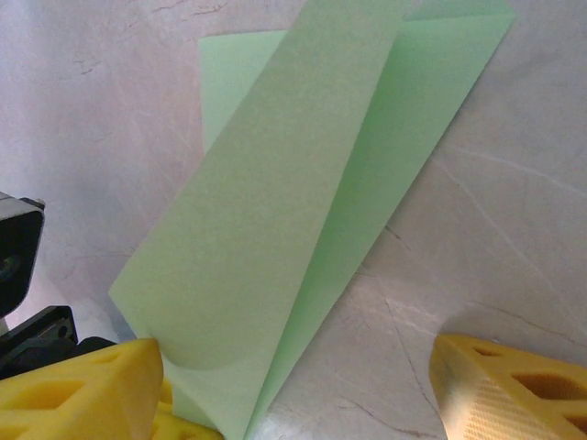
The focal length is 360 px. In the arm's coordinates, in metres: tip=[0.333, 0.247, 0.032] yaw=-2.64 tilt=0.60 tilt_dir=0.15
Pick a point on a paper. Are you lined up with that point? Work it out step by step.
Paper: at (235, 280)
Going straight down, the gripper lands at: (328, 323)
Error right in the image ≈ -0.019 m
Error up in the image ≈ 0.017 m
Image right, in the arm's axes = (cos(yaw), sin(yaw)) = (cos(-2.64), sin(-2.64)) = (-0.877, -0.481)
Image up, in the arm's axes = (-sin(yaw), cos(yaw)) = (0.481, -0.877)
Move = error right × image right + error up × image up = -0.019 × (-0.877, -0.481) + 0.017 × (0.481, -0.877) = (0.025, -0.006) m
New position = tip + move = (0.333, 0.247) + (0.025, -0.006) = (0.358, 0.241) m
Distance to move = √(0.025² + (-0.006)²) = 0.026 m
Lined up (within 0.02 m)? 0.026 ≥ 0.02, so no
